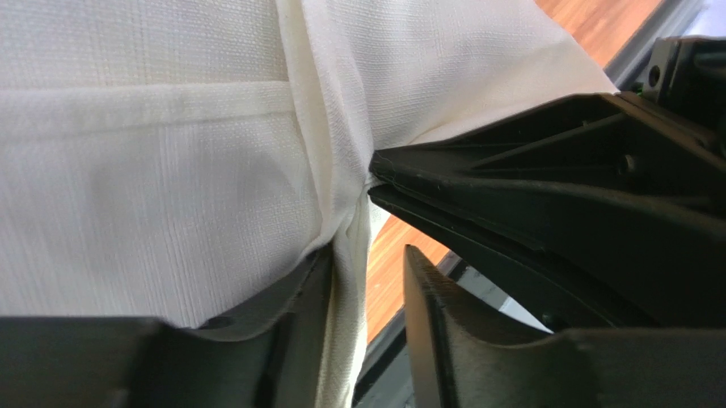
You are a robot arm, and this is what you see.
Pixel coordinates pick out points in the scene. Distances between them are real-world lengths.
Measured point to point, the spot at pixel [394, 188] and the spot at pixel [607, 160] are 66 millimetres apart.
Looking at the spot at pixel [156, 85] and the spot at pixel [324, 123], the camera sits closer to the spot at pixel [156, 85].
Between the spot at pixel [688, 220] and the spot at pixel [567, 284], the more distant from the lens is the spot at pixel [567, 284].
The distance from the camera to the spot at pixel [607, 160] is 109 millimetres.
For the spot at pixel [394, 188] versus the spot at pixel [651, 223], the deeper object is the spot at pixel [394, 188].
